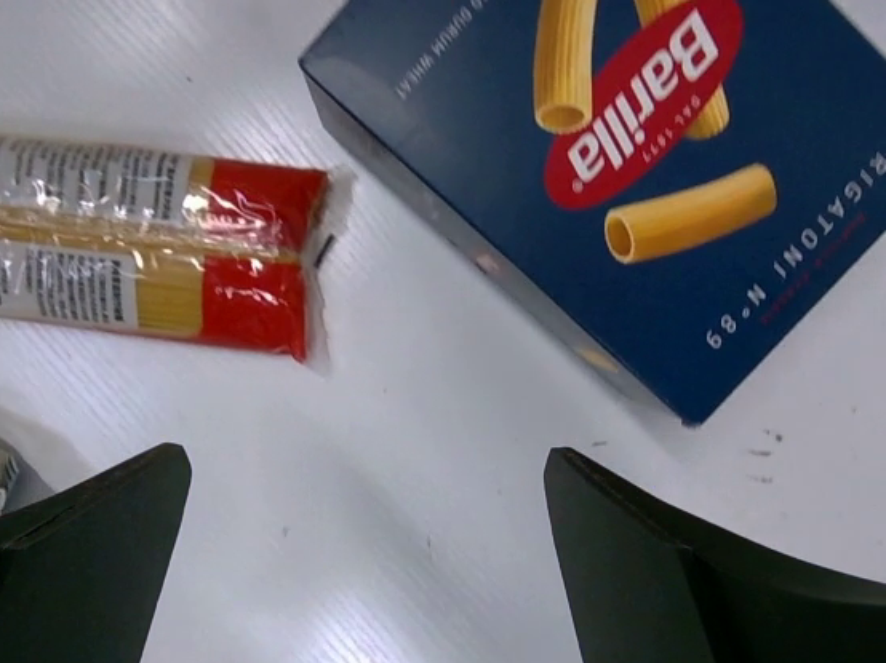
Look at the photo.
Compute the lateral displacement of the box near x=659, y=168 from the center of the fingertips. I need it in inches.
Something like 4 inches to the right.
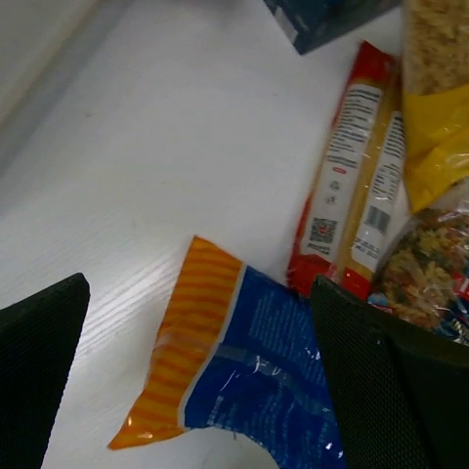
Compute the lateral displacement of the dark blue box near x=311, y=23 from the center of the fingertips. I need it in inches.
Something like 4 inches to the right.
